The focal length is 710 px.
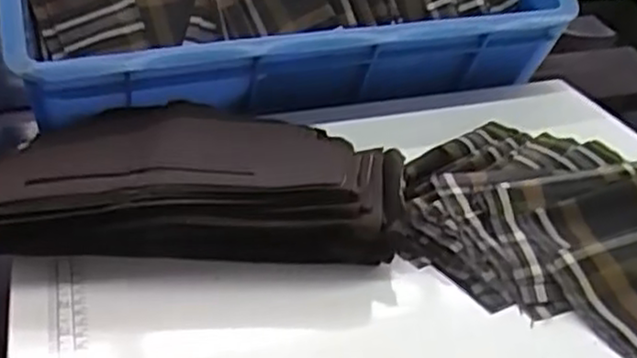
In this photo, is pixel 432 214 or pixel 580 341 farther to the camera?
pixel 432 214

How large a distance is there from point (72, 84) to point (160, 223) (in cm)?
19.7

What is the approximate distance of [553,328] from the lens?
0.445m

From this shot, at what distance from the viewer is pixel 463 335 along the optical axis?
0.437m

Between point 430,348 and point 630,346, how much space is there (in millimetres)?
120

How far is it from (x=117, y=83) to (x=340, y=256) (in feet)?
0.815

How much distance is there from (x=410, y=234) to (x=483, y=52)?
278mm

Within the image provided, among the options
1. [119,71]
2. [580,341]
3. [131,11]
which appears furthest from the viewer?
[131,11]

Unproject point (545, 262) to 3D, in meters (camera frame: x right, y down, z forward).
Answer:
(0.147, 0.055, 0.469)

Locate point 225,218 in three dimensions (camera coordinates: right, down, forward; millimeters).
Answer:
(-59, 25, 450)

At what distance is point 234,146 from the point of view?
21.27 inches

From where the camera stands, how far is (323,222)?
0.456 meters

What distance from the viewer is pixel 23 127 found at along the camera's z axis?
76.9cm

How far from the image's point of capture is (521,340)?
43.6 cm

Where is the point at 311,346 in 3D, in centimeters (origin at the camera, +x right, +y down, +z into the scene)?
(-0.4, 10.1, 42.6)

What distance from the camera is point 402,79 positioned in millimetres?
695

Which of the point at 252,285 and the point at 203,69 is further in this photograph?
the point at 203,69

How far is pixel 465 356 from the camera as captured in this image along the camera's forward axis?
1.386 feet

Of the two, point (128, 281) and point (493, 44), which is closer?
point (128, 281)

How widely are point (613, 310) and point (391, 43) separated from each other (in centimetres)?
31.4

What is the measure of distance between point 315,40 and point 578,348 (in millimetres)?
343

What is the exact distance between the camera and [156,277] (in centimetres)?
47.3

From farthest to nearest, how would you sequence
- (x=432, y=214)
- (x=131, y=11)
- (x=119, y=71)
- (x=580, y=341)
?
1. (x=131, y=11)
2. (x=119, y=71)
3. (x=432, y=214)
4. (x=580, y=341)
